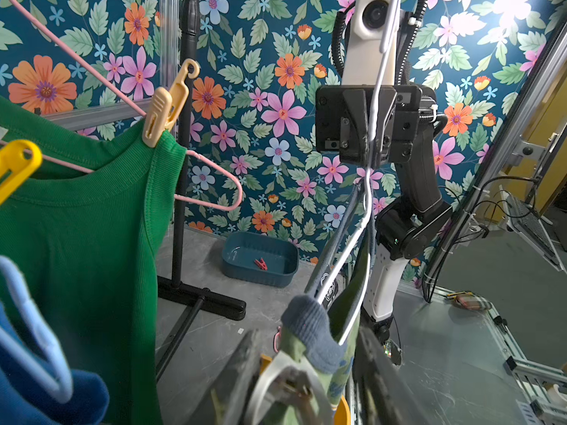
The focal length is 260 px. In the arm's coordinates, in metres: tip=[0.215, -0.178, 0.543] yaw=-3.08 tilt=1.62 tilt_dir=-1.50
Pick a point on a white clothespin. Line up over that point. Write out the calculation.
White clothespin: at (287, 387)
Going straight down, the gripper lands at: (312, 341)
Offset right in the image: about -0.009 m
Offset up in the image: about -0.021 m
Image right, in the arm's axes = (cos(yaw), sin(yaw)) = (cos(-3.08), sin(-3.08)) = (-0.998, -0.062)
Image up, in the arm's axes = (-sin(yaw), cos(yaw)) = (0.062, -0.998)
Move = offset right * image right + offset up * image up = -0.009 * (-0.998, -0.062) + (-0.021) * (0.062, -0.998) = (0.008, 0.022) m
Goal = tip + move = (0.215, -0.178) + (0.008, 0.022) = (0.223, -0.156) m
Distance to move = sqrt(0.008^2 + 0.022^2) = 0.023 m
Lined up before the move (within 0.02 m)? 0.023 >= 0.02, so no
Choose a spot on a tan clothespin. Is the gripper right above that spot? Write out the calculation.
Tan clothespin: at (165, 110)
Going straight down, the gripper lands at: (312, 341)
Offset right in the image: about -0.124 m
Offset up in the image: about 0.145 m
Image right, in the arm's axes = (cos(yaw), sin(yaw)) = (cos(-3.08), sin(-3.08)) = (-0.998, -0.062)
Image up, in the arm's axes = (-sin(yaw), cos(yaw)) = (0.062, -0.998)
Move = offset right * image right + offset up * image up = -0.124 * (-0.998, -0.062) + 0.145 * (0.062, -0.998) = (0.133, -0.137) m
Goal = tip + move = (0.215, -0.178) + (0.133, -0.137) = (0.348, -0.315) m
Distance to move = sqrt(0.133^2 + (-0.137)^2) = 0.191 m
Lined up (within 0.02 m)? 0.191 >= 0.02, so no
